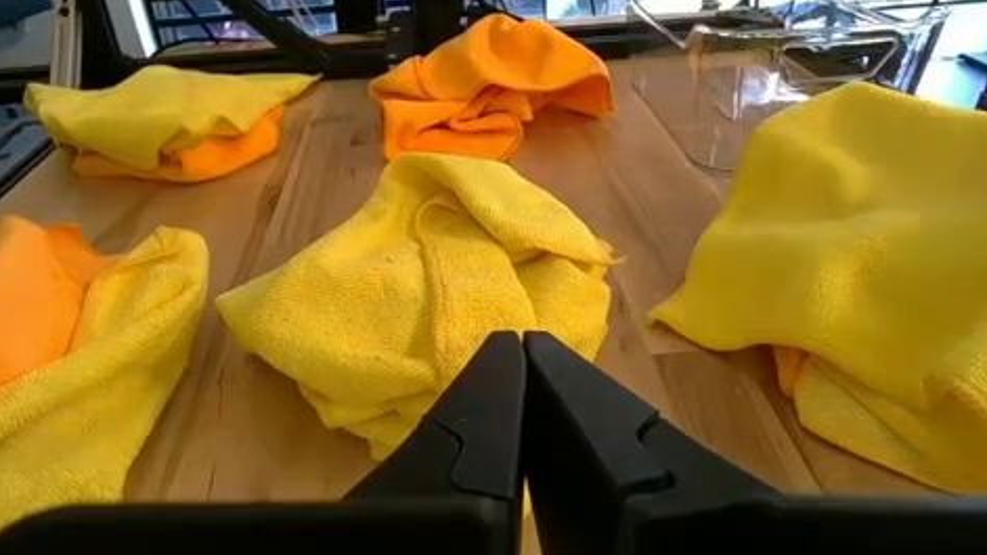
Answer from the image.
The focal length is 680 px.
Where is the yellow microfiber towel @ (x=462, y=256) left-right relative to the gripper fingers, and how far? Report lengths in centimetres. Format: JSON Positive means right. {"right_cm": -1.2}
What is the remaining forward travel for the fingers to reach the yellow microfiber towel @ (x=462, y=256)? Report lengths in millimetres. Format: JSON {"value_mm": 197}
